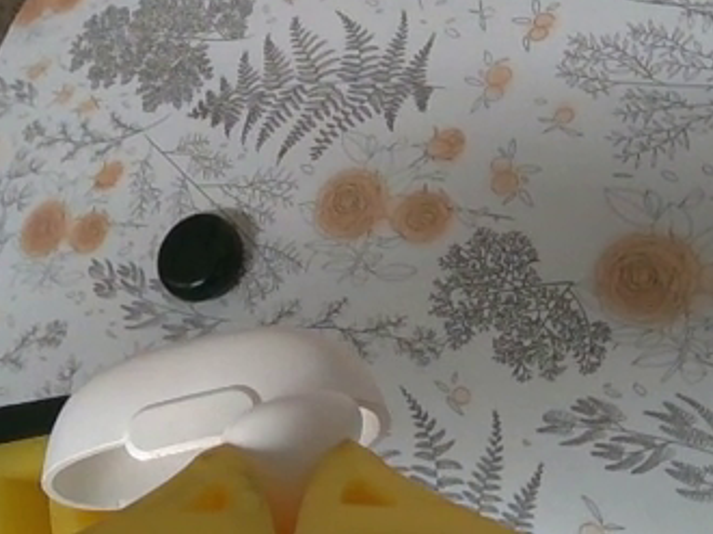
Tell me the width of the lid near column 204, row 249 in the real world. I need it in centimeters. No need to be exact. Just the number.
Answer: 5
